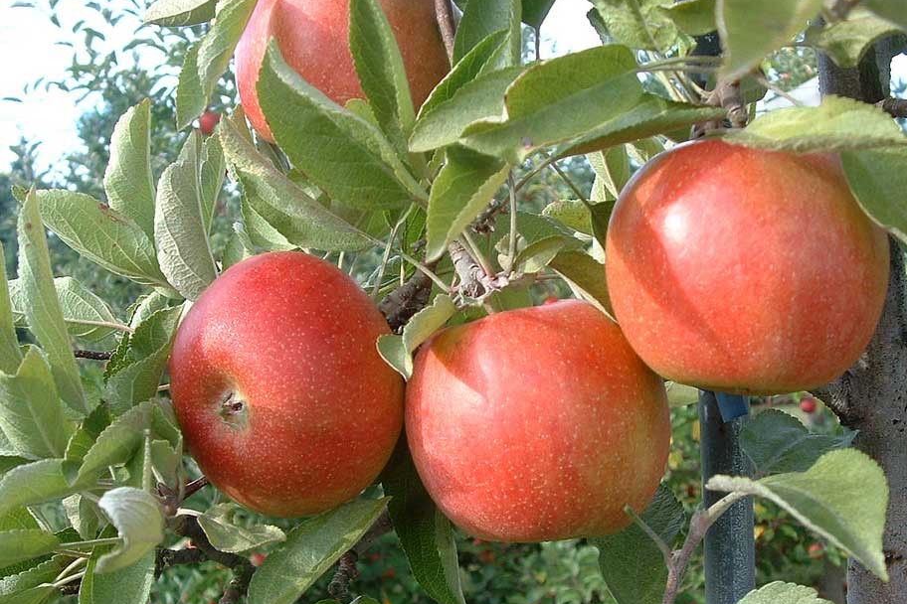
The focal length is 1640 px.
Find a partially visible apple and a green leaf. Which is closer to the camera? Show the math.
Partially visible apple: pixel (746, 267), depth ~ 44.5 cm
Green leaf: pixel (46, 304), depth ~ 50.9 cm
Depths: 44.5 < 50.9
Closer to the camera: partially visible apple
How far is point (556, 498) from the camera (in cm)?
49.2
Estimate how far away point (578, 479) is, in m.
0.49
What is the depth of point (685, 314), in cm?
45.6
